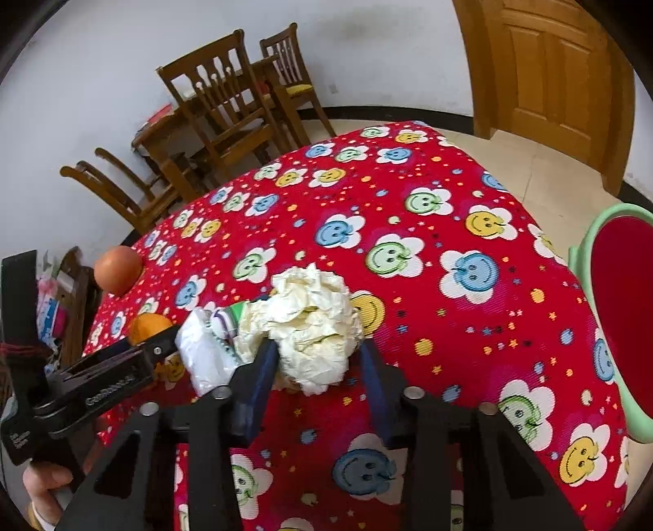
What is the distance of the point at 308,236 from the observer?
0.196 meters

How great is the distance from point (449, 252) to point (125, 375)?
201mm

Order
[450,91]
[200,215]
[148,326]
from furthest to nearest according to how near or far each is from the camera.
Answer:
[450,91]
[200,215]
[148,326]

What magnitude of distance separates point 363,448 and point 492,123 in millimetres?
1735

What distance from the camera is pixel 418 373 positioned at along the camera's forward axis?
0.109 metres

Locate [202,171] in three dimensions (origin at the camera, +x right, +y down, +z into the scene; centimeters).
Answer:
(-65.3, -59.6, 119.3)

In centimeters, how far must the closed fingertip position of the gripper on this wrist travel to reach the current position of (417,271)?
7.1

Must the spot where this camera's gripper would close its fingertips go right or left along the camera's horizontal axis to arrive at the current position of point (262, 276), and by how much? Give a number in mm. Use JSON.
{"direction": "left", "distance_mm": 45}

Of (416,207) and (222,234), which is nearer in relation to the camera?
(416,207)

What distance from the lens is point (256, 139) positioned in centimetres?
104.5

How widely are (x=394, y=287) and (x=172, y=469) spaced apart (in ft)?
0.454

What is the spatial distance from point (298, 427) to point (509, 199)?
21.0 cm

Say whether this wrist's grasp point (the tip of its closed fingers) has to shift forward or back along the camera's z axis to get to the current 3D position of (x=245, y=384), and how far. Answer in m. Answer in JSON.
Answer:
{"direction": "back", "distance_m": 0.048}

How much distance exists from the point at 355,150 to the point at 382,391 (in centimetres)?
26.0

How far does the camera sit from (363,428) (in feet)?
0.336

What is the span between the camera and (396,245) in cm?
15.9

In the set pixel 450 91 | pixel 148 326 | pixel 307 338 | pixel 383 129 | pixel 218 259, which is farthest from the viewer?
pixel 450 91

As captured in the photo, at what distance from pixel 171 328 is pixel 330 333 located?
130 mm

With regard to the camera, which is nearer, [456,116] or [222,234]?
[222,234]

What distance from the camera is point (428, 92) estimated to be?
113.4 centimetres

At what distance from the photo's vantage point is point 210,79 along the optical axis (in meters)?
0.720

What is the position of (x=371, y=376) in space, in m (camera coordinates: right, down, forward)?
(0.020, 0.038, 0.092)

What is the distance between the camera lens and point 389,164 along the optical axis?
22.1 cm

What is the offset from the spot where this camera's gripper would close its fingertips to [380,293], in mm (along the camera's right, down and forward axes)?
(33, -28, 14)

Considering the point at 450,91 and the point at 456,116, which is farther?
the point at 456,116

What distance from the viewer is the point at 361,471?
90 millimetres

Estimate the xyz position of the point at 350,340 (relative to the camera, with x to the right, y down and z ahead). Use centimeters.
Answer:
(1.4, 2.7, 11.2)
